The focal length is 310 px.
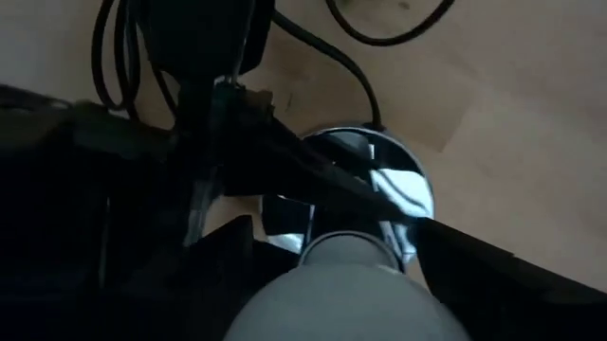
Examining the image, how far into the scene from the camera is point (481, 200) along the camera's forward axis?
6.93 inches

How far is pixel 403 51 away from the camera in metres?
0.159

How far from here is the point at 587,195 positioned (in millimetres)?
169

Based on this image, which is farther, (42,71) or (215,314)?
(42,71)

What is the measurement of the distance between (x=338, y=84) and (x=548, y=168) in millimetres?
124

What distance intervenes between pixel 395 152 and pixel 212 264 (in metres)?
0.119

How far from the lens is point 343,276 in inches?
2.51

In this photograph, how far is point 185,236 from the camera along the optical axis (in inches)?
4.35

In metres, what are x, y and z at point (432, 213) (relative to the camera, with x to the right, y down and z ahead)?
(0.075, 0.025, 0.181)

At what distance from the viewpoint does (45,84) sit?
0.587 ft

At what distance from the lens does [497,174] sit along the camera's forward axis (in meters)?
0.171

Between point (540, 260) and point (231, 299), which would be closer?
point (231, 299)

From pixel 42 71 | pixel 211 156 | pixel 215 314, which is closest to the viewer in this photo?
pixel 215 314

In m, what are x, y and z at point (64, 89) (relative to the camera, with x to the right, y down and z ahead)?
(-0.141, -0.049, 0.179)

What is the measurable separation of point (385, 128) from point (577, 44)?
10.0 cm

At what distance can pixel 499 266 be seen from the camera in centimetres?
6.7

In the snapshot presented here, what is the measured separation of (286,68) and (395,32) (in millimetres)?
59

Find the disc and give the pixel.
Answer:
(318, 223)
